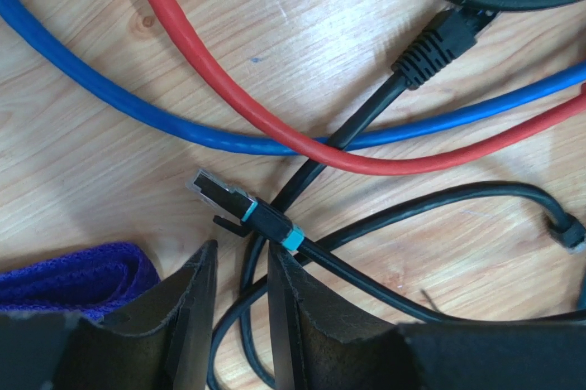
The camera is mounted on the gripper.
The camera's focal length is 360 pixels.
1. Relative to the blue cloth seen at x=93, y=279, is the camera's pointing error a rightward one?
yes
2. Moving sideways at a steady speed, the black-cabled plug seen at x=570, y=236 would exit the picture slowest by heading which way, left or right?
left
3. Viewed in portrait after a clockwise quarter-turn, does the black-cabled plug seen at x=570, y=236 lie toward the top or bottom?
bottom
